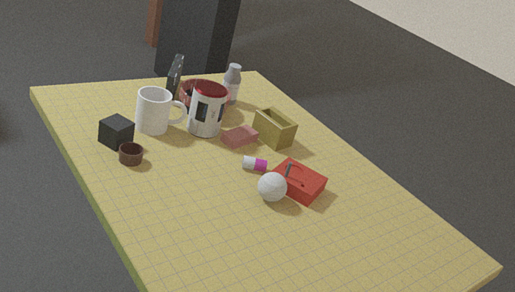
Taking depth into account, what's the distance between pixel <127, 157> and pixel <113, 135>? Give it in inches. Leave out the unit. 2.4
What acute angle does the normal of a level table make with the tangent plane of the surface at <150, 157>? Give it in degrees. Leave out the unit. 90
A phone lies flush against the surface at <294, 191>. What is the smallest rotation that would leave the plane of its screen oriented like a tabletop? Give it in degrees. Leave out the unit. 90
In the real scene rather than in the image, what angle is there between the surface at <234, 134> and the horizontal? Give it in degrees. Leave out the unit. 0
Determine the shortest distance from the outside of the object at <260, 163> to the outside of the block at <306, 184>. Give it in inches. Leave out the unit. 0.7
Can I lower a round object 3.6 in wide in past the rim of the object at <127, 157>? Nope
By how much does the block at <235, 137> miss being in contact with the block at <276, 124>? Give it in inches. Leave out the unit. 0.5
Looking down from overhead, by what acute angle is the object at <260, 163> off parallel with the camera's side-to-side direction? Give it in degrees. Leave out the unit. 0
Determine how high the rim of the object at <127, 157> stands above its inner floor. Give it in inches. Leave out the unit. 0.9
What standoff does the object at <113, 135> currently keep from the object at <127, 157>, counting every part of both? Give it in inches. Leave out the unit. 0.5
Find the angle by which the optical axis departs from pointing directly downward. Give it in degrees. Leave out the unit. 59
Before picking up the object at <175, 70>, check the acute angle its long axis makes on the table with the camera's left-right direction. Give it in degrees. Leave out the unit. 90
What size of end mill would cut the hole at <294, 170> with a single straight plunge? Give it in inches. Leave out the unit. 1.6
